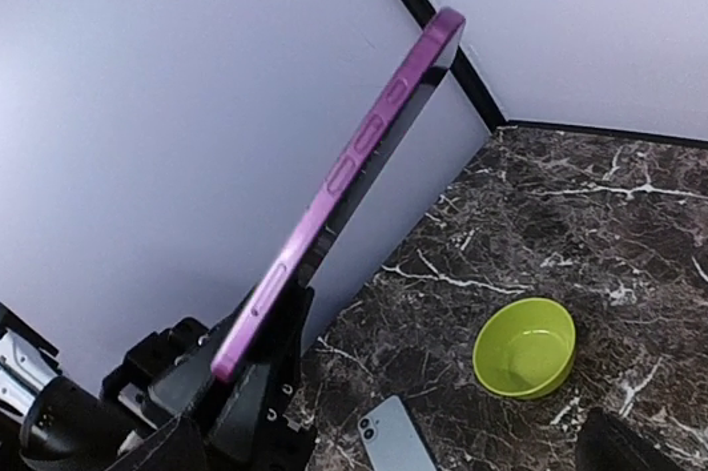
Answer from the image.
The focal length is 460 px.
* **vertical aim offset for the purple phone at (x=417, y=79), gripper frame:** Up 0.07 meters
* **the lime green bowl at (x=523, y=355) horizontal side vs hand:** Right
